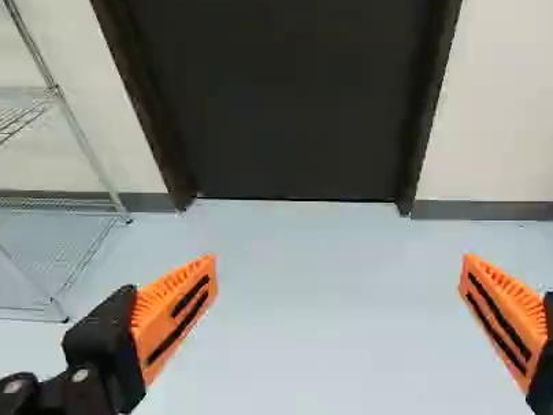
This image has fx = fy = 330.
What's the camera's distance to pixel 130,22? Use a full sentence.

Pixel 130,22 is at a depth of 101.1 centimetres.

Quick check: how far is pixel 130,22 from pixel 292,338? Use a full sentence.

Pixel 130,22 and pixel 292,338 are 103.1 centimetres apart.

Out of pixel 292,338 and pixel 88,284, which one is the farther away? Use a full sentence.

Comparing how far pixel 292,338 and pixel 88,284 are from the camera, the farther is pixel 88,284.

